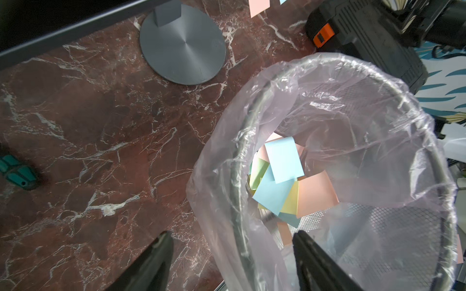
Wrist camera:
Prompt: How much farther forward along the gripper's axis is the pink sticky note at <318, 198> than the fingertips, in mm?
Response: 140 mm.

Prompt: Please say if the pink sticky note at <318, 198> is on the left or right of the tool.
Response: Right.

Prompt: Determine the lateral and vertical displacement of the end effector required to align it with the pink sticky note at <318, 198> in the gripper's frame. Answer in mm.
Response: Right by 142 mm, down by 108 mm.

